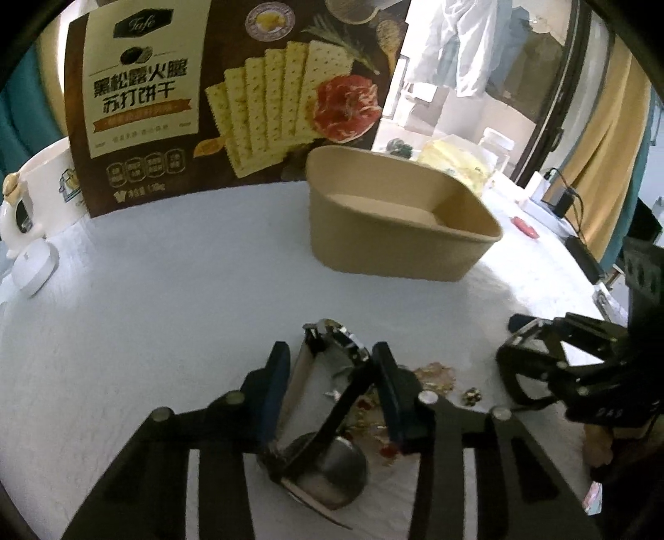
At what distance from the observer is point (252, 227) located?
198mm

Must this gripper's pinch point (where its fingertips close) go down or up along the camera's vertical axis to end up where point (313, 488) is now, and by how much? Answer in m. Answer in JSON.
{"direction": "down", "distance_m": 0.043}

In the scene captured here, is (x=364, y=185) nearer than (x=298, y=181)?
Yes

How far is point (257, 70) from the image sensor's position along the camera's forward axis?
0.493 feet

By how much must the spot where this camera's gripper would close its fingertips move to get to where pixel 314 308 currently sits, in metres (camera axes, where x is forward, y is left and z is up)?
(0.029, 0.008, 0.019)

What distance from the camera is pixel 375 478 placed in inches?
3.84

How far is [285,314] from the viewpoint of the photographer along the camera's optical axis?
0.152 m

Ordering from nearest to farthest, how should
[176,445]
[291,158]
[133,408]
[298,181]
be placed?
1. [176,445]
2. [133,408]
3. [291,158]
4. [298,181]

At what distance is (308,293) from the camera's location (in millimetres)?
166

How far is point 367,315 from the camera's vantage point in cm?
16.4

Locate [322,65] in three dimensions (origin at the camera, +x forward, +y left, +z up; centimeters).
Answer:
(16.7, 0.6, 19.5)

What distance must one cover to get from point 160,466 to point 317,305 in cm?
12.8

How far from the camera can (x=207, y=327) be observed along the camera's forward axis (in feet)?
0.441

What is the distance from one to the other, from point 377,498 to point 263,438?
0.077 meters

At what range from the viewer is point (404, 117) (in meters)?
1.732

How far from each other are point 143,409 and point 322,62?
286 mm

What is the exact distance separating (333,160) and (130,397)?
23.4 cm

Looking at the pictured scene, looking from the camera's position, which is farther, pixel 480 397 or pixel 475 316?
pixel 475 316

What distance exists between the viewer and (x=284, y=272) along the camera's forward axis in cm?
17.4

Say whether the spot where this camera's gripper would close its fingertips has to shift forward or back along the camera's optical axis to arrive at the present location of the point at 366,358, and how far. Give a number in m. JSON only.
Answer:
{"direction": "back", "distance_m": 0.021}

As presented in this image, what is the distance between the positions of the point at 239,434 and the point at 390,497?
0.089m

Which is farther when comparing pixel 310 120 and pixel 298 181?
pixel 298 181

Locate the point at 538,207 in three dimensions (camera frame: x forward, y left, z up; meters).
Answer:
(0.366, -0.421, 0.151)

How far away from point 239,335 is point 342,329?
0.061m

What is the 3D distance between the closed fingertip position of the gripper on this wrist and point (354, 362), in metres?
0.023

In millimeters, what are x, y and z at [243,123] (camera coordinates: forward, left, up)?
(186, 75, 142)

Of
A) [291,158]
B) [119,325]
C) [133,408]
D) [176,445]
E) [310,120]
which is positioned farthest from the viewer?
[291,158]
